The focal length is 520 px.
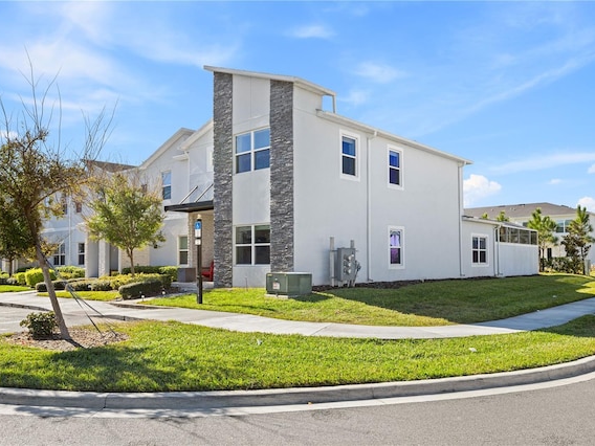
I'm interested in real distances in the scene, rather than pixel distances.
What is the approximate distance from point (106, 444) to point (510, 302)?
14.4 metres

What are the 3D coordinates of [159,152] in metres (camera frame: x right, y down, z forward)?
(-7.37, -3.79, 27.75)

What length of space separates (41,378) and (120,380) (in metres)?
1.11

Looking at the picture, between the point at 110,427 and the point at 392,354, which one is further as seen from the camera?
the point at 392,354

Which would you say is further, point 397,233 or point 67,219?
point 67,219

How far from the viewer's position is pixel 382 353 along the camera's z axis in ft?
27.7

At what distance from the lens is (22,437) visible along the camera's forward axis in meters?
5.13

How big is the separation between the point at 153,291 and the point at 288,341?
1101 cm

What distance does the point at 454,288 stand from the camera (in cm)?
1862

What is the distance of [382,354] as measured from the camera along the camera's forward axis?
328 inches

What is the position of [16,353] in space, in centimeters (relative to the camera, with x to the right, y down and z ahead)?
(-452, 210, 838)

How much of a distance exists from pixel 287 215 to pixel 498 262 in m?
16.5

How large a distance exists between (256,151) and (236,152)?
109cm

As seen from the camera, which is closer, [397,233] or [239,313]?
[239,313]

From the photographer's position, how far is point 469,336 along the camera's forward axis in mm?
10158

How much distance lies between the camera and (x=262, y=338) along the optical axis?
9576 mm

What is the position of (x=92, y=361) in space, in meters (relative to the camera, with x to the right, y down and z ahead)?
(-3.03, 2.05, 7.69)

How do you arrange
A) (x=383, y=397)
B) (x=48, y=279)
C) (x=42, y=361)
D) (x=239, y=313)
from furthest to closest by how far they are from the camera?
(x=239, y=313) → (x=48, y=279) → (x=42, y=361) → (x=383, y=397)

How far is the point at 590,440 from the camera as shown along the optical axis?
493 cm

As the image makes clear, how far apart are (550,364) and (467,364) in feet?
4.37

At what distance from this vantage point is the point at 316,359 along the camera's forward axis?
7.84m

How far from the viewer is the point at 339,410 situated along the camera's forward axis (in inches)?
234

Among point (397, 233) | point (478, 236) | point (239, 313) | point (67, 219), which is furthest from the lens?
point (67, 219)
